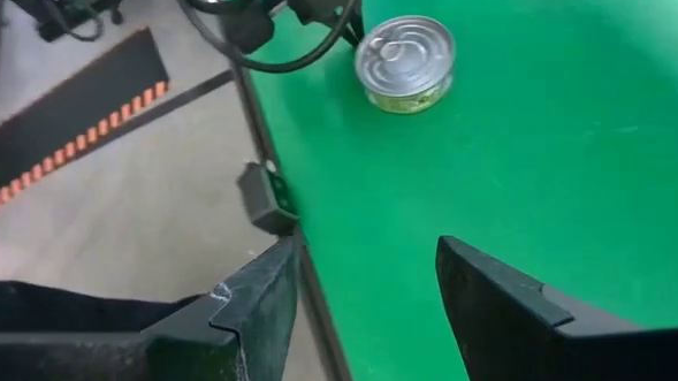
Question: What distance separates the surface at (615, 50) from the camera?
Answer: 31.1 centimeters

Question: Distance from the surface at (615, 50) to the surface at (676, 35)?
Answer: 4.4 centimeters

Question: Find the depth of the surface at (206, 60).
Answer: 166.6 centimeters

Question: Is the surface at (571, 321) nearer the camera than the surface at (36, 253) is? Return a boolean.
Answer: true

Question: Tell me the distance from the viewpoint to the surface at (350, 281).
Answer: 30.8 centimeters

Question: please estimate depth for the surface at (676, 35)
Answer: 30.1 centimeters

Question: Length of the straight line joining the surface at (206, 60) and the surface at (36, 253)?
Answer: 108.1 centimeters

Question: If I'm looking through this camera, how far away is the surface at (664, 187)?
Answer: 26.6 centimeters

